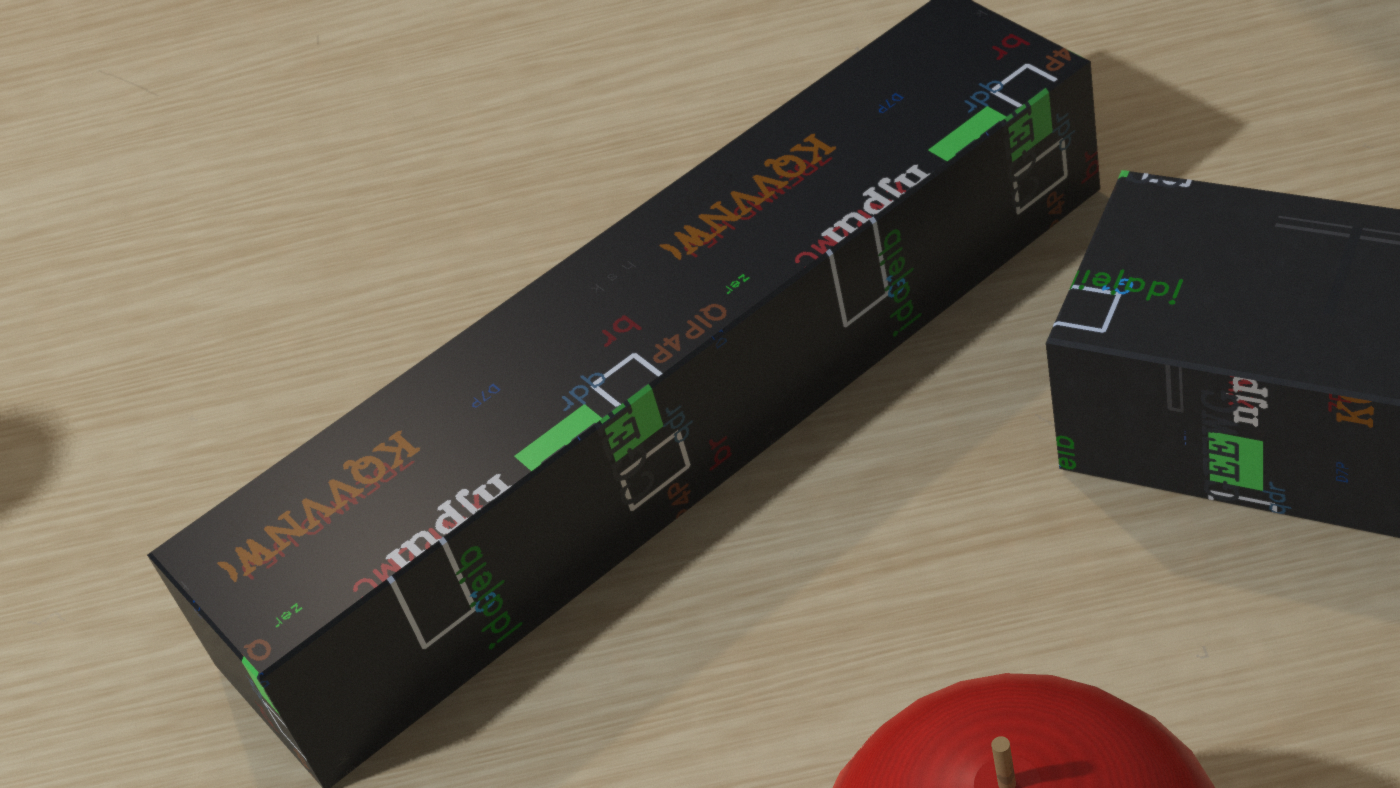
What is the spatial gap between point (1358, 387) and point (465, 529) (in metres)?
0.159

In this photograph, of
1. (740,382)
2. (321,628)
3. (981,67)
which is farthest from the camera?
(981,67)

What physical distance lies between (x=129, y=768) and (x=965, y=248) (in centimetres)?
19.7

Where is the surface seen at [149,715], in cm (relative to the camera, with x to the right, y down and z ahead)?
(-10.8, 6.3, 41.3)

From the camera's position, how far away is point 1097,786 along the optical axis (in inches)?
11.61

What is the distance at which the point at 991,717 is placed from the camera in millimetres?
306

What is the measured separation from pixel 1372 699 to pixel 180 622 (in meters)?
0.231

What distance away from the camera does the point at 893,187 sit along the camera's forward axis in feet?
1.373

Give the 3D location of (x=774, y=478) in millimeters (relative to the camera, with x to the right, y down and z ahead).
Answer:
(15, 17, 423)

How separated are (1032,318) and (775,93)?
0.101m

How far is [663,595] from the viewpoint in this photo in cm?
40.8

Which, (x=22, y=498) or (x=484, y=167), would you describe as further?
(x=484, y=167)

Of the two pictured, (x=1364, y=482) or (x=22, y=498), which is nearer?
(x=1364, y=482)

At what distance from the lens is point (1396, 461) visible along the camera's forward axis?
1.209 ft

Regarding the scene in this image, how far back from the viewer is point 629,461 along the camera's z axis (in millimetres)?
401

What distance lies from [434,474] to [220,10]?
0.236m

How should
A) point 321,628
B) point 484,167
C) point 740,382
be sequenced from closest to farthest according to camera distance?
point 321,628 < point 740,382 < point 484,167

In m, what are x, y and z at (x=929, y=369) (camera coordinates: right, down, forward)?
(0.047, -0.005, 0.435)

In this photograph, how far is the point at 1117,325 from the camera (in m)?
0.382

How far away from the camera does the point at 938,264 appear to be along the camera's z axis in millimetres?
435

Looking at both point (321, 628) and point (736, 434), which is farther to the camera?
point (736, 434)

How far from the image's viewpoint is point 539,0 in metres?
0.550

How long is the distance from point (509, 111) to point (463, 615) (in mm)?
170
